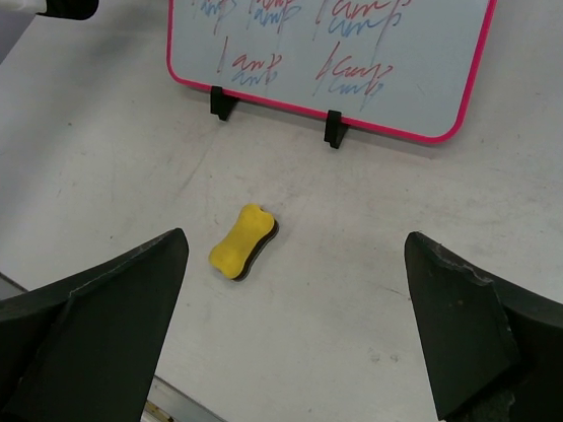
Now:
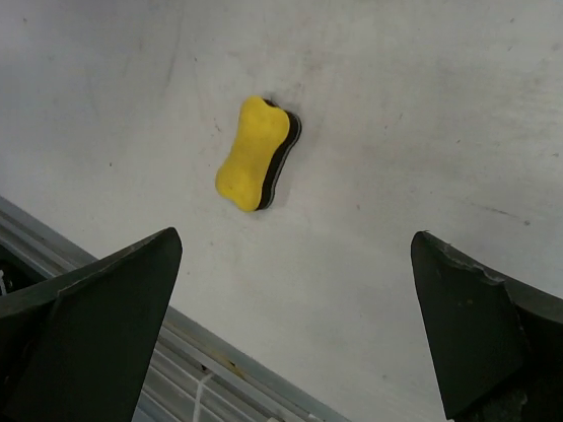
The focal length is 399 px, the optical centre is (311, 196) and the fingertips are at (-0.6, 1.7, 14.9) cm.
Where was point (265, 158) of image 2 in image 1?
[252, 243]
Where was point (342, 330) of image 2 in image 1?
[282, 374]
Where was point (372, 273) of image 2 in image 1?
[312, 330]
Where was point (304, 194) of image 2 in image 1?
[272, 273]
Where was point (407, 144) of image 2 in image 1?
[345, 247]
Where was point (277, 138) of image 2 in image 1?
[263, 231]
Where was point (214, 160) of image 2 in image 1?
[208, 243]
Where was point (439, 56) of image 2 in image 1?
[369, 201]
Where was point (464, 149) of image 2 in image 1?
[377, 253]
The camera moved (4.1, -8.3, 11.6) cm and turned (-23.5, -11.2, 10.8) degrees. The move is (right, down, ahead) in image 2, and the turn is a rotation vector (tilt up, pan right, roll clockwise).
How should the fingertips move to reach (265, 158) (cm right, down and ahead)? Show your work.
Match in image 1: (252, 243)
Lens distortion: small
Corrected for the turn = (252, 243) rotated by (23.5, 11.2, -10.8) degrees = (325, 80)
Parallax in y = 80 − 158 = -78 px
Pixels from centre = 80 − 196 = -116 px
Depth = (focal length × move down − pixels from centre × move ahead) ÷ parallax = (399 × (-8.3) − (-116) × 11.6) ÷ (-78) = (-3311.7 − (-1345.6)) ÷ (-78) = -1966.1 ÷ (-78) = 25.2 cm
Right of the camera = (x − centre x) × depth ÷ focal length = (265 − 311) × 25.2 ÷ 399 = -2.9 cm
Down from the camera = (y − centre y) × depth ÷ focal length = (158 − 196) × 25.2 ÷ 399 = -2.4 cm
From the fingertips = (right, down, depth) − fingertips = (-2.9, -2.4, 25.2) − (-0.6, 1.7, 14.9) = (-2.3, -4.1, 10.3) cm
Would closing now pinch that exact spot? no
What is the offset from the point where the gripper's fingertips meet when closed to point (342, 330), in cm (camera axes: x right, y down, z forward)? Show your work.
Match in image 1: (282, 374)
Lens distortion: small
Corrected for the turn = (282, 374) rotated by (23.5, 11.2, -10.8) degrees = (377, 196)
Parallax in y = 196 − 330 = -134 px
Pixels from centre = 196 − 196 = 0 px
Depth = (focal length × move down − pixels from centre × move ahead) ÷ parallax = (399 × (-8.3) − 0 × 11.6) ÷ (-134) = (-3311.7 − 0) ÷ (-134) = -3311.7 ÷ (-134) = 24.7 cm
Right of the camera = (x − centre x) × depth ÷ focal length = (342 − 311) × 24.7 ÷ 399 = 1.9 cm
Down from the camera = (y − centre y) × depth ÷ focal length = (330 − 196) × 24.7 ÷ 399 = 8.3 cm
From the fingertips = (right, down, depth) − fingertips = (1.9, 8.3, 24.7) − (-0.6, 1.7, 14.9) = (2.5, 6.6, 9.8) cm
Would closing now pinch that exact spot? no
